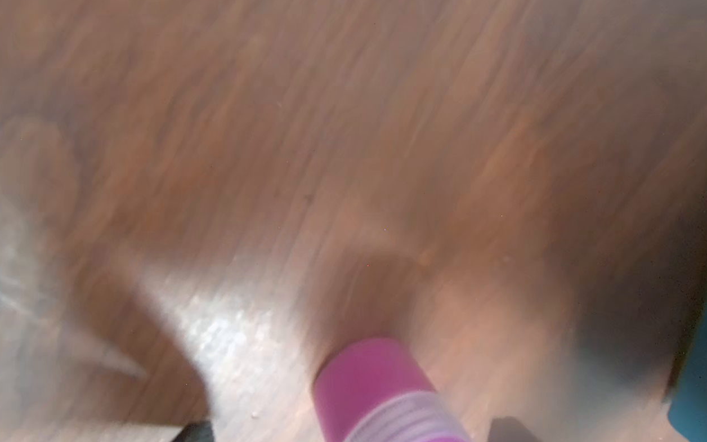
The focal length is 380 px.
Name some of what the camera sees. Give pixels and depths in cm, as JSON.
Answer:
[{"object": "pink can", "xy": [369, 387], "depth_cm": 9.6}, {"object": "bench", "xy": [348, 105], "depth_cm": 8.1}]

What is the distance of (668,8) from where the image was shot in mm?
104

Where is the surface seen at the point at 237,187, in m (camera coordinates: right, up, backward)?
(-0.024, 0.007, -0.079)

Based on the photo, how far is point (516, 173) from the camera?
0.351 ft

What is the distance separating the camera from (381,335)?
11.2cm

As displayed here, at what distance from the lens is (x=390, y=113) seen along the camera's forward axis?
8.5cm

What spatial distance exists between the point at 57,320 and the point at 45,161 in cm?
3.1

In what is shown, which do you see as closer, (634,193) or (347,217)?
(347,217)

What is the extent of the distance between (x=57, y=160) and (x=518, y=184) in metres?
0.11

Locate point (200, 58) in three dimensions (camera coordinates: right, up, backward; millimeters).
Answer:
(-27, 27, -67)

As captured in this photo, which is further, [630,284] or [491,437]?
[630,284]

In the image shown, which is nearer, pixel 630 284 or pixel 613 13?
pixel 613 13

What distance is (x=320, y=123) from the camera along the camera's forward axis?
80mm

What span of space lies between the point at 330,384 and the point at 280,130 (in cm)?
6.4

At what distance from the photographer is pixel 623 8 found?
0.322 ft

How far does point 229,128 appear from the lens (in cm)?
7.4

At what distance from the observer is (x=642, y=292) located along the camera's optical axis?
16.2 centimetres

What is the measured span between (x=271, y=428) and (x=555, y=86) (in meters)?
0.12
